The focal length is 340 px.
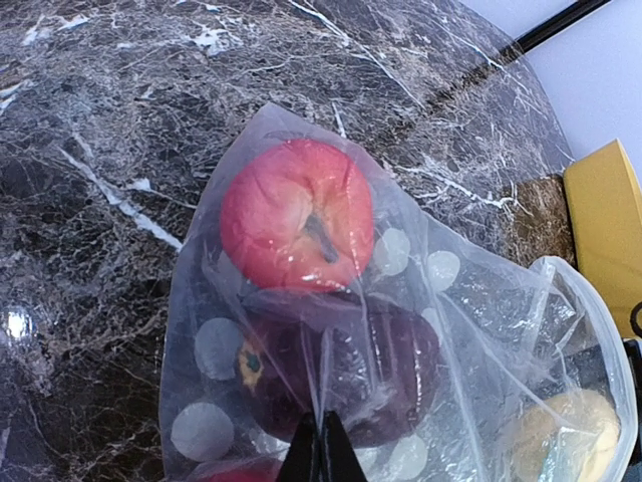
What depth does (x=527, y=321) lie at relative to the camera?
258 millimetres

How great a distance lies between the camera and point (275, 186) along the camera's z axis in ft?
0.36

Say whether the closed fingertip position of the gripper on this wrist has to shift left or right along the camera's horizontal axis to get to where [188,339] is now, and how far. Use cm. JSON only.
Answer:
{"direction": "left", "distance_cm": 5.7}

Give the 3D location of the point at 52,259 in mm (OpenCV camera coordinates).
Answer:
(-115, 8, 122)

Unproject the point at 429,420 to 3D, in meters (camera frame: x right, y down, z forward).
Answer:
(0.075, 0.114, 0.192)

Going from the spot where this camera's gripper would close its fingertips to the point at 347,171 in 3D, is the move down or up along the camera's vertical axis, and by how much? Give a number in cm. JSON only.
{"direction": "up", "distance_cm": 8.0}

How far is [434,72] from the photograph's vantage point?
317mm

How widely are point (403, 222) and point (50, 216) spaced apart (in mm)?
207

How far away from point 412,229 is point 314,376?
16.1 centimetres

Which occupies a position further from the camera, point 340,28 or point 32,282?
point 340,28

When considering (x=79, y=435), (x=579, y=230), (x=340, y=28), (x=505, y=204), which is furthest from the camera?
(x=579, y=230)

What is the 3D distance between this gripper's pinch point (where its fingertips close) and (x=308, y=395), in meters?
0.01

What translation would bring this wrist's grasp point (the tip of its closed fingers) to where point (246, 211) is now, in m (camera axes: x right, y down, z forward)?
(-0.023, -0.064, 0.015)

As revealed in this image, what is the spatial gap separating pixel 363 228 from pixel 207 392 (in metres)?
0.10

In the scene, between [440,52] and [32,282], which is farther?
[440,52]

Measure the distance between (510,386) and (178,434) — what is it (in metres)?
0.25

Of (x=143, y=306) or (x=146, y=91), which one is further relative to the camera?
(x=146, y=91)

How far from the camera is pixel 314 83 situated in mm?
223

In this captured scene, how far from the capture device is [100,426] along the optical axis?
0.376ft

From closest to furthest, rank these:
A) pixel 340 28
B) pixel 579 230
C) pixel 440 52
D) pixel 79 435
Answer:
1. pixel 79 435
2. pixel 340 28
3. pixel 440 52
4. pixel 579 230

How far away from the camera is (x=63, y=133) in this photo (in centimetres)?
13.5

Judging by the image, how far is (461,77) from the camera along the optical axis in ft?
1.14

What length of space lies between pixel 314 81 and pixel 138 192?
143 mm

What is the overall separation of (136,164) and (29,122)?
0.07m

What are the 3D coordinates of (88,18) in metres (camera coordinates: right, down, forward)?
(-0.139, -0.139, 0.151)

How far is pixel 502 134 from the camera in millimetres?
363

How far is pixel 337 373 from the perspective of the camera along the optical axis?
0.09 m
